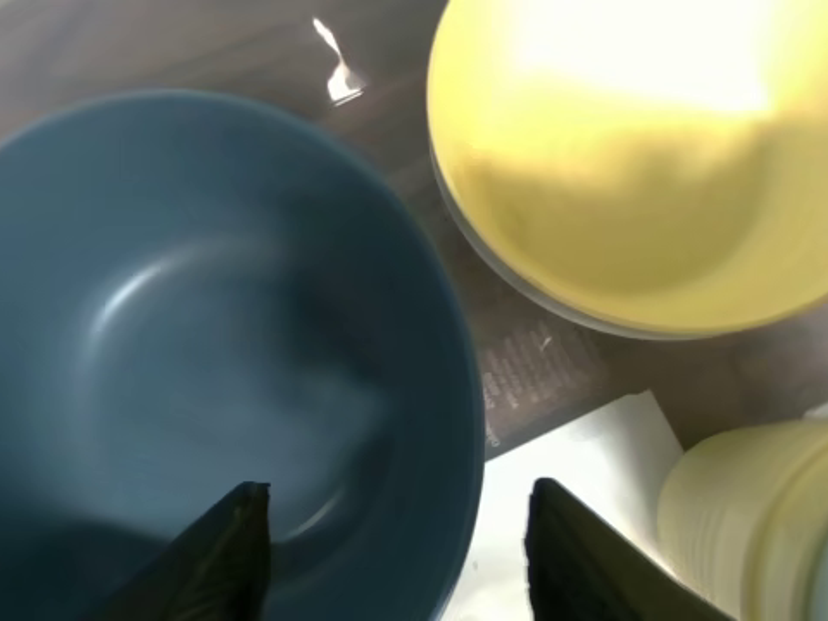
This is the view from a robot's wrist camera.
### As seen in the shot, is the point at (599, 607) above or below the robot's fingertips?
Below

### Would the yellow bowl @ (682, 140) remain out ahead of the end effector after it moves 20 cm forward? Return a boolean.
False

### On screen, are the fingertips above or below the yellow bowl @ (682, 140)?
Below

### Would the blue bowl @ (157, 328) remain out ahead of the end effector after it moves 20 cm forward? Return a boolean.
False

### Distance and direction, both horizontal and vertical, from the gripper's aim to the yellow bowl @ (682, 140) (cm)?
9.4 cm to the right, 4.4 cm up

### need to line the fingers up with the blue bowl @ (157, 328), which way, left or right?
Left

